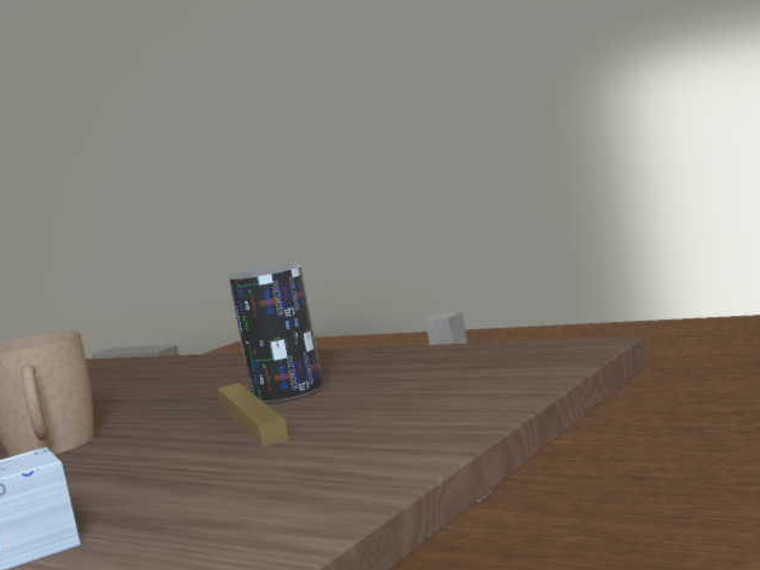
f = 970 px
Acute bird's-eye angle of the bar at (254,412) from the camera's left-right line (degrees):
70
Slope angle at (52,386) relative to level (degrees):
88
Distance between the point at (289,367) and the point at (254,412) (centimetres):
8.8
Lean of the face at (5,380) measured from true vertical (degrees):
1
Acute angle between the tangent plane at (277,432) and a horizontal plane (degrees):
90
